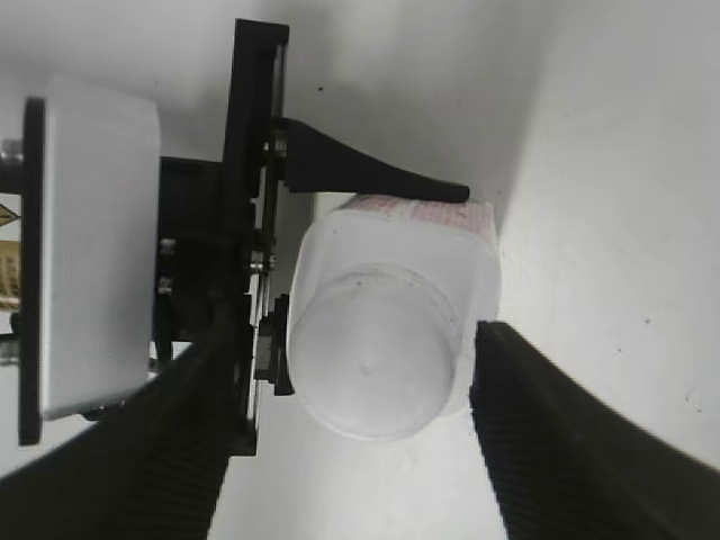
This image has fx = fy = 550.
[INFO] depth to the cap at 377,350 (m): 0.118
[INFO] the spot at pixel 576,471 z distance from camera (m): 0.070
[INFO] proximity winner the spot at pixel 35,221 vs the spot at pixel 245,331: spot at pixel 35,221
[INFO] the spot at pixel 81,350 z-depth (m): 0.109
